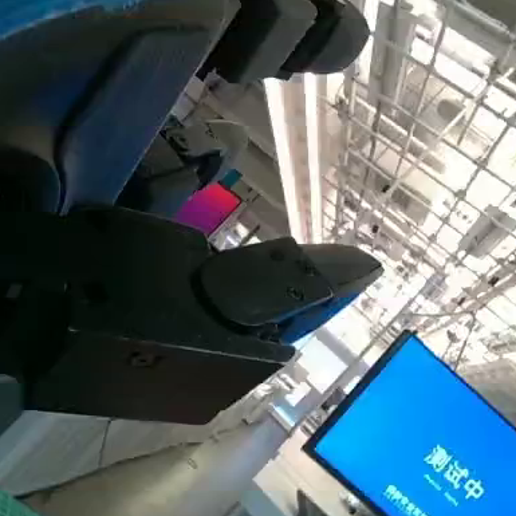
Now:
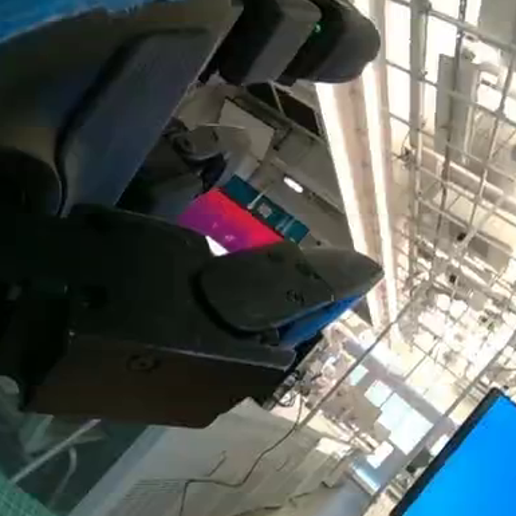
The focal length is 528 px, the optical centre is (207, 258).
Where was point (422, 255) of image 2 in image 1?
[349, 205]
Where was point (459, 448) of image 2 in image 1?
[368, 386]
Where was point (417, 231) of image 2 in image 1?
[345, 181]
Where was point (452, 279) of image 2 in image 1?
[374, 229]
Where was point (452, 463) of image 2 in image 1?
[362, 400]
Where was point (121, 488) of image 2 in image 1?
[39, 426]
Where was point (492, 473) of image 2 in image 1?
[398, 409]
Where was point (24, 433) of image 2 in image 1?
out of view
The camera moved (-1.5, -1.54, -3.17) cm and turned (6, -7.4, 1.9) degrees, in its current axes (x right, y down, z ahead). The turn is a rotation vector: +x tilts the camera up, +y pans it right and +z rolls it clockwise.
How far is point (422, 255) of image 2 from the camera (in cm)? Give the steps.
In image 1: (349, 205)
Lens distortion: small
With the camera's turn undone = (349, 205) rotated by (-6, 7.4, -1.9) degrees = (423, 253)
Shift in y = 253 - 255 = -2 px, too small to triangulate
Estimated depth: about 445.6 cm
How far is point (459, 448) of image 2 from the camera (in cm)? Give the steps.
In image 1: (368, 386)
Lens distortion: small
With the camera's turn undone = (368, 386) rotated by (-6, 7.4, -1.9) degrees = (458, 448)
Shift in x = 458 - 459 = -1 px, too small to triangulate
Estimated depth: about 102.3 cm
